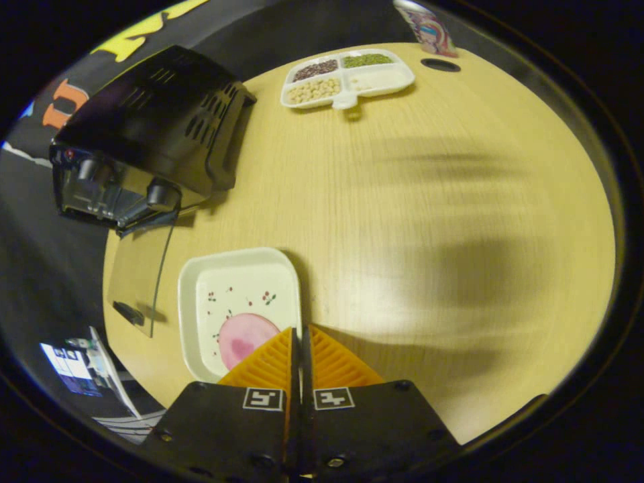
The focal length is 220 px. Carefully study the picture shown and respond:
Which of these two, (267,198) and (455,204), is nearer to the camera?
(455,204)

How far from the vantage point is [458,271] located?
112mm

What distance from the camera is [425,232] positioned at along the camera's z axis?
0.126 m

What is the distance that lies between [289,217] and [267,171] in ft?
0.216

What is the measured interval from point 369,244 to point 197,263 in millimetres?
162

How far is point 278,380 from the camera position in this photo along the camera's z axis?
0.078 m

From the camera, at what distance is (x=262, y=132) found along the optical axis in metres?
0.217

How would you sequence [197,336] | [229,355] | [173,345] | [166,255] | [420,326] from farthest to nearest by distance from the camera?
[166,255], [173,345], [197,336], [229,355], [420,326]

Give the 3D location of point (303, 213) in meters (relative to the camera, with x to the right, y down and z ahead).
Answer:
(-0.014, -0.025, 0.167)

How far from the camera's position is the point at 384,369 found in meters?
0.113

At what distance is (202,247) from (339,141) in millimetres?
189

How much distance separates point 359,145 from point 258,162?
10.8 cm

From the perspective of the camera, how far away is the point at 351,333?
0.130m

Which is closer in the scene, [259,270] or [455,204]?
[455,204]

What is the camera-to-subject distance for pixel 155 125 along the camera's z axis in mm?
113

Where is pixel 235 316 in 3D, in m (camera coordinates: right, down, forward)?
(-0.075, 0.075, 0.166)

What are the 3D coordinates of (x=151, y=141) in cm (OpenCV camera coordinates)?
(-13.6, -9.7, 11.4)

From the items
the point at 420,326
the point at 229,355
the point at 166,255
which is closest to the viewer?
the point at 420,326

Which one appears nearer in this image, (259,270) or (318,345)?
(318,345)

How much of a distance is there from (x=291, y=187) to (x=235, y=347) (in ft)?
0.555

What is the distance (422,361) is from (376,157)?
16.7 centimetres

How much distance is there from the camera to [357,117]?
0.167m

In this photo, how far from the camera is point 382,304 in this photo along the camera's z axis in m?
0.127
